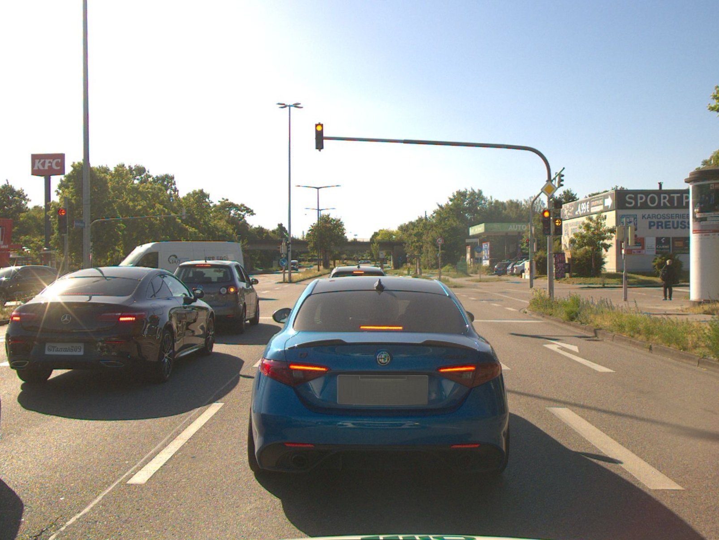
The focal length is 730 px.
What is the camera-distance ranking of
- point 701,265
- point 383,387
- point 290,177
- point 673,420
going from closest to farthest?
point 383,387, point 673,420, point 701,265, point 290,177

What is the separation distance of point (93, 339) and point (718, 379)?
846 centimetres

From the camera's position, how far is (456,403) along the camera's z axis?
4.56 meters

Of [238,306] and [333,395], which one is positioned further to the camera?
[238,306]

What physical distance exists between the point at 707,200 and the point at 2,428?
21.7 metres

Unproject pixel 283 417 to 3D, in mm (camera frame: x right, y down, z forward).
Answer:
(-471, 874, 4526)

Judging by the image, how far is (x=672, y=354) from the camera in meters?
12.9

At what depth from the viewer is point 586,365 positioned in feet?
37.8

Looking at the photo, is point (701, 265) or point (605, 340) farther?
point (701, 265)

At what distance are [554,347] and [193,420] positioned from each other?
8857mm

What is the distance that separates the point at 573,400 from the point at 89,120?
2205cm

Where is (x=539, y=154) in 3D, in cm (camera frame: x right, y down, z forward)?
(616, -377, 2465)

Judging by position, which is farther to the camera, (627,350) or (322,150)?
(322,150)

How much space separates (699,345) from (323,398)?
33.8 ft

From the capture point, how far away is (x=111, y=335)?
853 cm

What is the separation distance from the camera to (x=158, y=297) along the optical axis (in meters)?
9.71

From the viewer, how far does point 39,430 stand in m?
6.81

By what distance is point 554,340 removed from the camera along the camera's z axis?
15.6 m

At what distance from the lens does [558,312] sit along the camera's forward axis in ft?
69.7

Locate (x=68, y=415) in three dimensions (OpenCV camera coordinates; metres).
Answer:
(-3.02, 1.43, 7.63)

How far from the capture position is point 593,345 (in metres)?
14.6

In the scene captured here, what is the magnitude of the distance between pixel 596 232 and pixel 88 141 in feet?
127

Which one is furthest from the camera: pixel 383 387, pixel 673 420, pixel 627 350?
pixel 627 350
